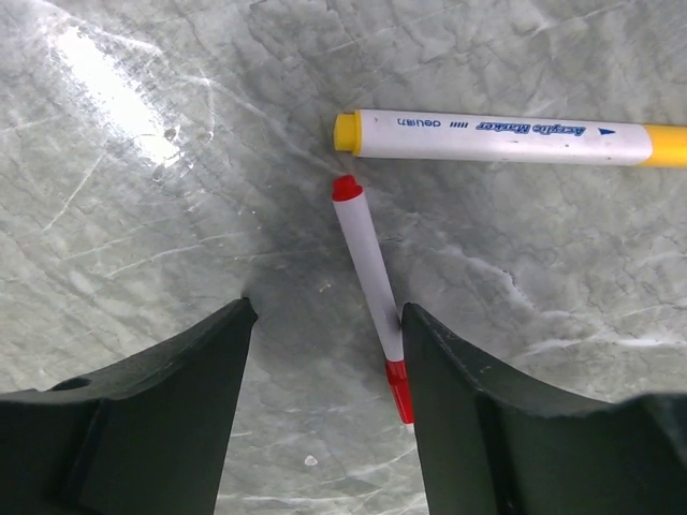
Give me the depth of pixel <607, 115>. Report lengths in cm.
Its depth is about 12.8 centimetres.
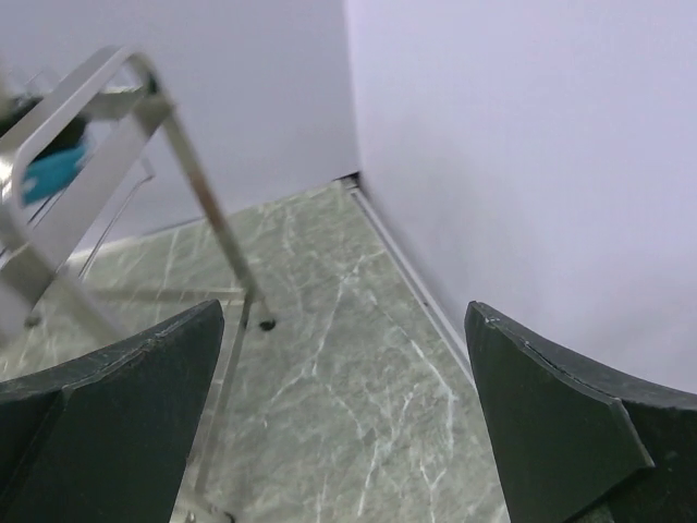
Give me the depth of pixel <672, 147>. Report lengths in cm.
Its depth is about 24.7 centimetres.
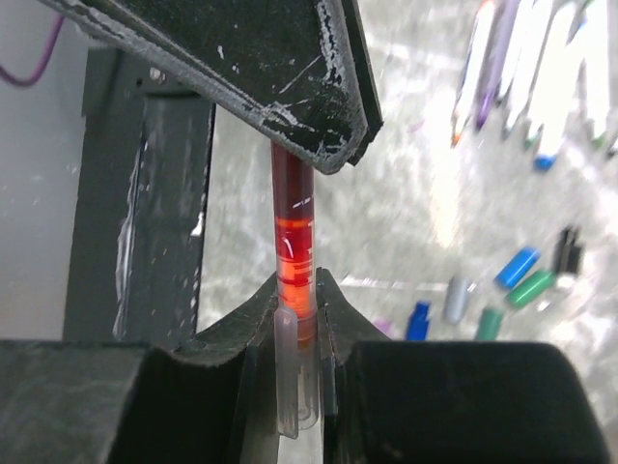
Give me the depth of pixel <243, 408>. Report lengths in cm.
Its depth is about 6.2 centimetres.
